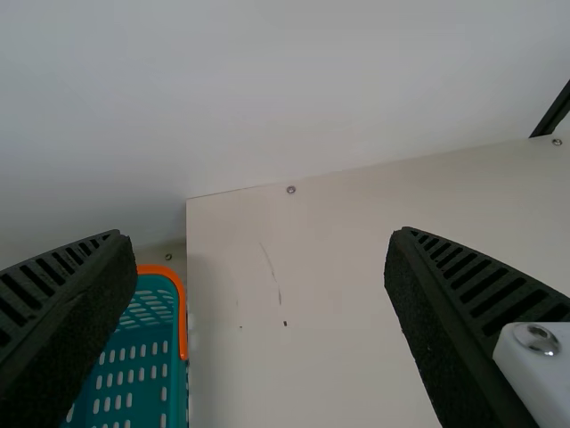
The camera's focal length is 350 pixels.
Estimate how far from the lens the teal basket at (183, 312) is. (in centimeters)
40.7 centimeters or so.

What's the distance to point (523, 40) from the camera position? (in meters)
0.414 meters.

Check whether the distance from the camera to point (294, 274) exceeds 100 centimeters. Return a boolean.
False

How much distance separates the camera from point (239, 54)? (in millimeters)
It's roughly 372 millimeters from the lens.

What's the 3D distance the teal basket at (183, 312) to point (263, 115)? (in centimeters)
Approximately 26.0 centimeters.

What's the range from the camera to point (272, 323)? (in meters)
Roughly 0.449 meters.

